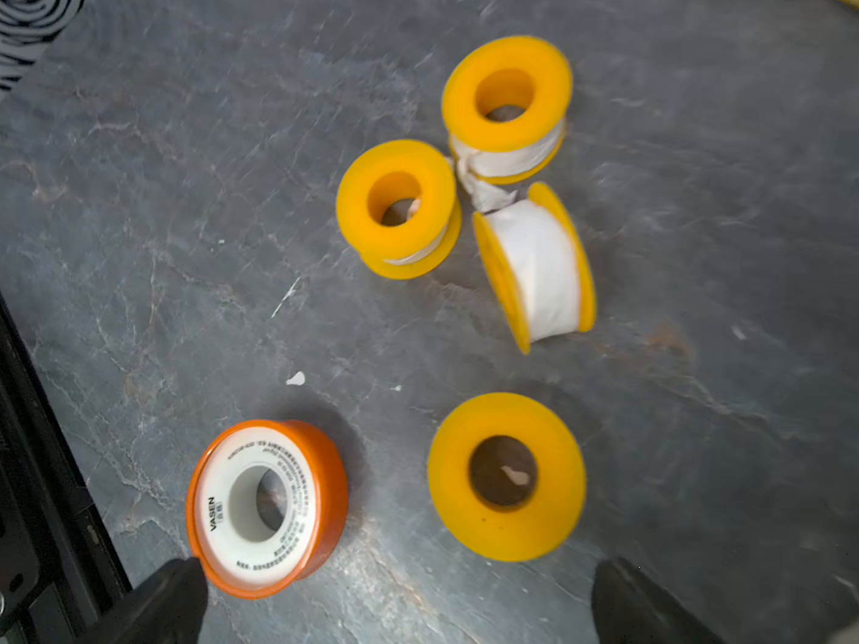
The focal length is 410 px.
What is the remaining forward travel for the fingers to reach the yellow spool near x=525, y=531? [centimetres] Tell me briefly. The yellow spool near x=525, y=531: 4.4 centimetres.
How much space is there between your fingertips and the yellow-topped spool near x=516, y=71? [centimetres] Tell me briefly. Distance is 20.4 centimetres.
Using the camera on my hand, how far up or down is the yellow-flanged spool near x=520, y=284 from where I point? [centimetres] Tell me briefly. It's 4.2 centimetres up.
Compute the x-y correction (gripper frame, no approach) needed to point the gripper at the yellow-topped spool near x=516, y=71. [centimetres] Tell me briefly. Move 5.4 centimetres right and 11.0 centimetres up.
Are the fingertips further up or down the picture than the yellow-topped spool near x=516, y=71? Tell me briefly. In the picture, the fingertips appear further down.
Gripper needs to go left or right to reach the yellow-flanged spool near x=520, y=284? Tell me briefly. My answer: right.
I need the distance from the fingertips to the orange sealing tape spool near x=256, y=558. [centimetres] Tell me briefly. Roughly 11.0 centimetres.
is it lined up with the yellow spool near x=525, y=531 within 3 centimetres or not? no
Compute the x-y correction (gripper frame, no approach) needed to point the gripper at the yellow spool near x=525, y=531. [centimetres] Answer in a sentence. It's 4.6 centimetres right and 3.6 centimetres down in the gripper's frame.
